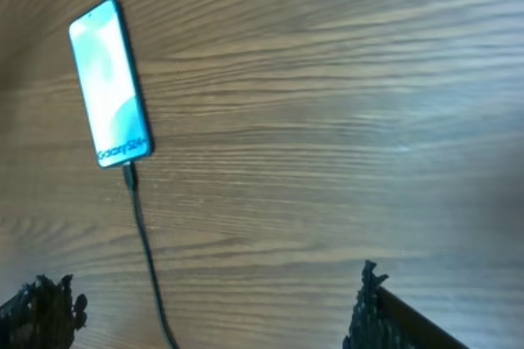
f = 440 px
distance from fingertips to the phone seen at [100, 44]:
38.8 centimeters
